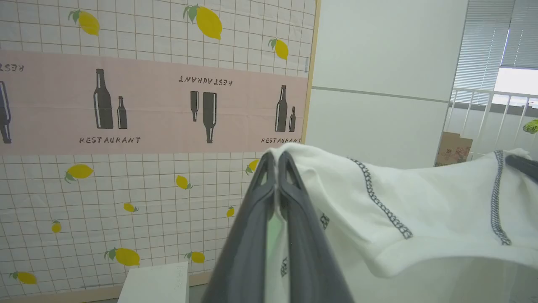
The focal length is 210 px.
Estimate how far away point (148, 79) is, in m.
0.641
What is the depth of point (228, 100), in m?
0.735
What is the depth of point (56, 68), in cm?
55.7
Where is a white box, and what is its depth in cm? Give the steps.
Position in the image: (156, 282)
Opposite edges: (125, 281), (189, 281)
Apparent size = 189 - 125 = 64 px
Actual size ~ 23.6 cm
Depth = focal length * actual size / apparent size = 210 * 23.6 / 64 = 77.4 cm
